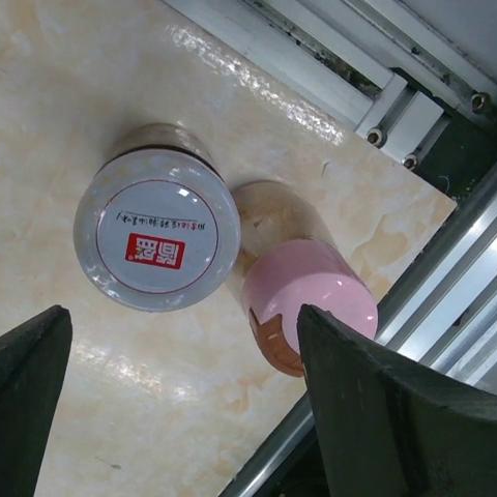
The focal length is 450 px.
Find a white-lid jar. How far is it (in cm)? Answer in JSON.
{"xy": [157, 227], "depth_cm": 16.1}
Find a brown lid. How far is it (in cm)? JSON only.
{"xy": [279, 354], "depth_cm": 17.5}
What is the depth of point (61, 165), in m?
0.246
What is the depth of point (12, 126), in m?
0.237
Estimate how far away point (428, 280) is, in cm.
28.8
